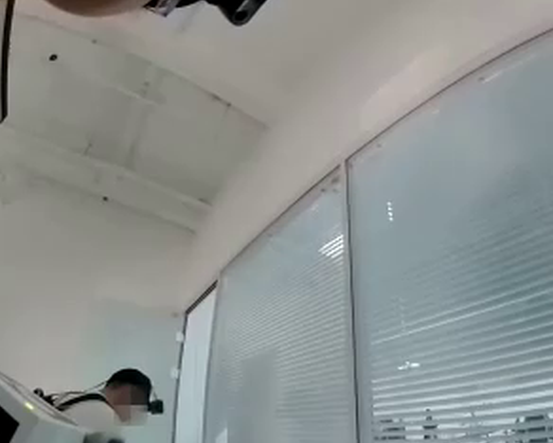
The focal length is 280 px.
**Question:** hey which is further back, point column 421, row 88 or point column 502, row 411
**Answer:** point column 421, row 88

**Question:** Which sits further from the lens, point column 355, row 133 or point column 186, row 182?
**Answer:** point column 186, row 182

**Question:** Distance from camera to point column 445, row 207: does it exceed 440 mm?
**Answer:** Yes

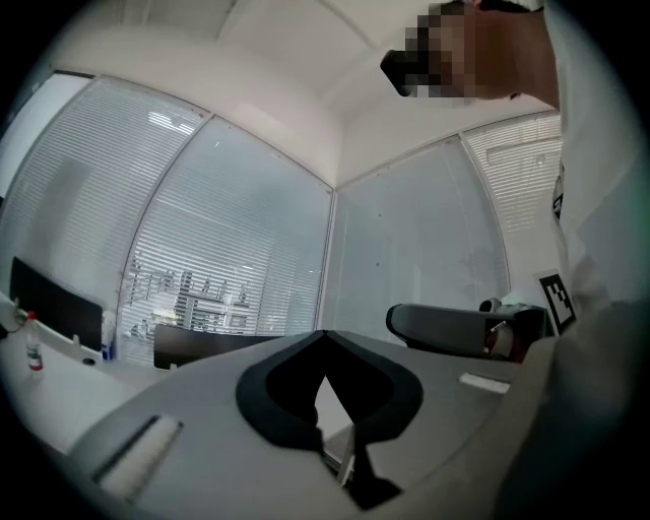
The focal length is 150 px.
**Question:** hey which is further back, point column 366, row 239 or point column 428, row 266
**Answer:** point column 366, row 239

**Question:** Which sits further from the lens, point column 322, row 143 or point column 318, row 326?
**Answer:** point column 322, row 143

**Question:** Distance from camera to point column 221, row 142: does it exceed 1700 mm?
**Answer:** No

